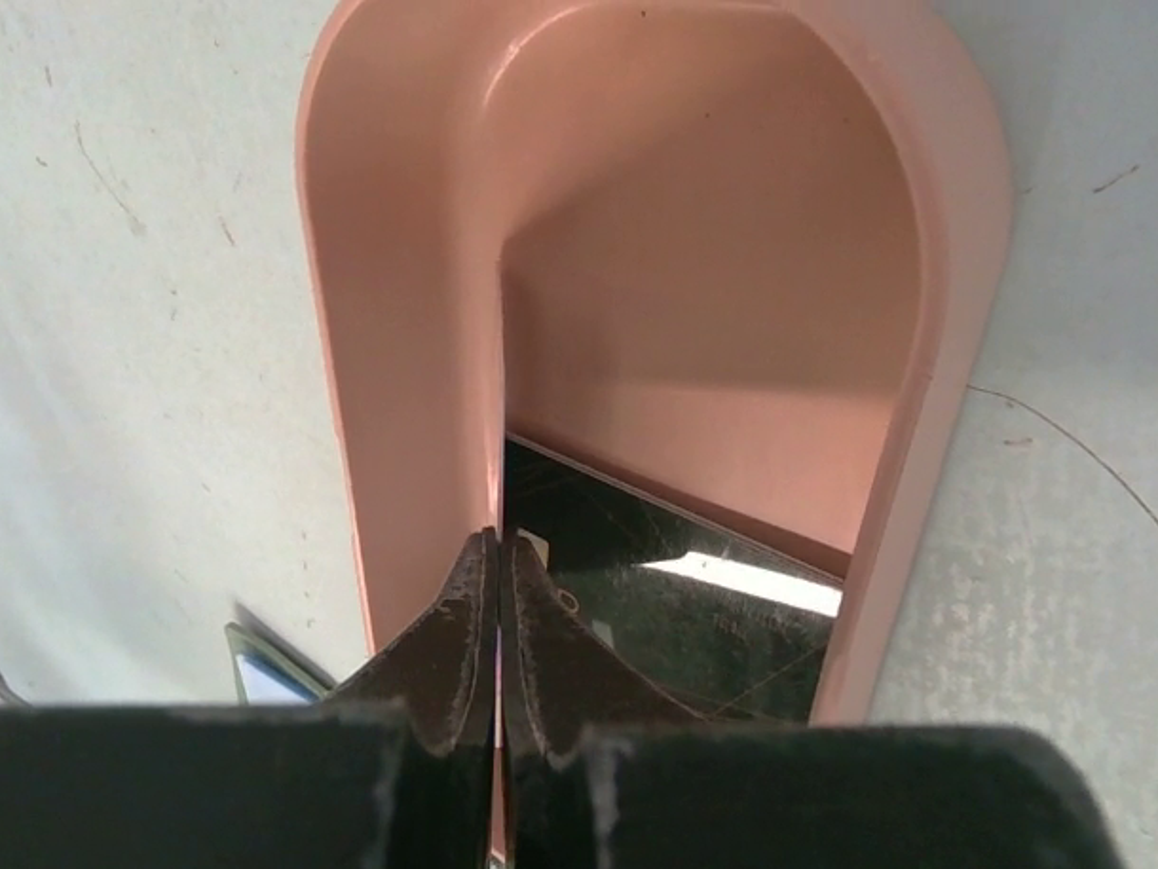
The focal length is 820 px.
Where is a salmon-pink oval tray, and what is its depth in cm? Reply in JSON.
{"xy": [953, 285], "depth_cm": 10.5}
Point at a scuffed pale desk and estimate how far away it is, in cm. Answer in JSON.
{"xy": [76, 285], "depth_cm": 30.6}
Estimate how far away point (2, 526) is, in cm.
54.2
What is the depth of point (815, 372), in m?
0.136
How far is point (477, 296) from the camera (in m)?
0.173
